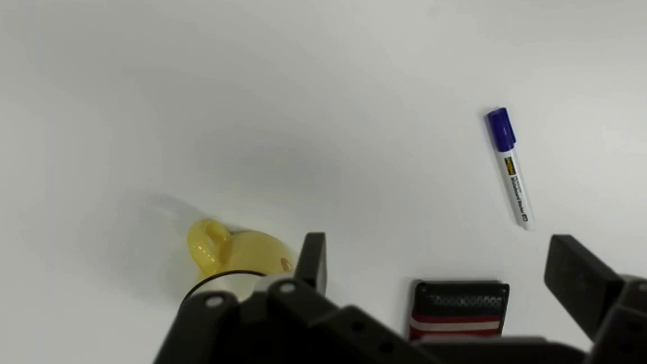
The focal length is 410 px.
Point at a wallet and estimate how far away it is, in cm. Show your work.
Pixel: (458, 301)
Edge pixels: (409, 310), (506, 310)
Size in the image = 506 - 409 = 97 px
Real size ~ 10.8 cm
Depth = focal length * real size / size in the image = 410 * 10.8 / 97 = 45.6 cm
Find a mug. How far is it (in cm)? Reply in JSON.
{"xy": [255, 250], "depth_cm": 35.3}
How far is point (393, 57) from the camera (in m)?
0.356
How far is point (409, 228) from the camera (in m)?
0.420
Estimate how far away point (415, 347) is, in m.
0.084
